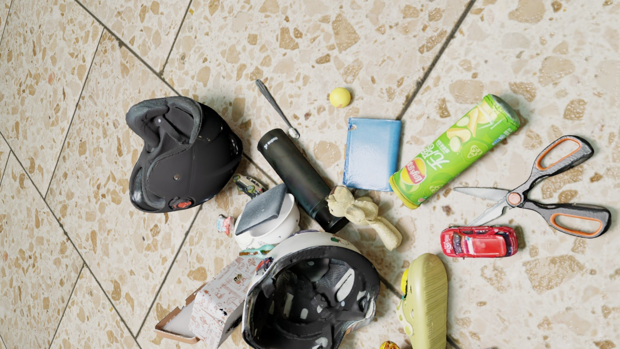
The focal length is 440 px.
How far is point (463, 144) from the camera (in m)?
0.685
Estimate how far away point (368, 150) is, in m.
0.805
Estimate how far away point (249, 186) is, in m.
0.980
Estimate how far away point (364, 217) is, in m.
0.768
